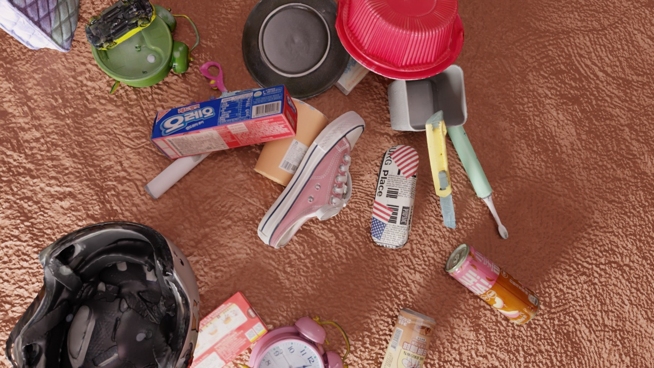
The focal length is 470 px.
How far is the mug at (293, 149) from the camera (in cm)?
72.5
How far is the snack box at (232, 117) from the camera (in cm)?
67.9
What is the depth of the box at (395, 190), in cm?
73.0
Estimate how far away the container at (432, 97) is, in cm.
73.2
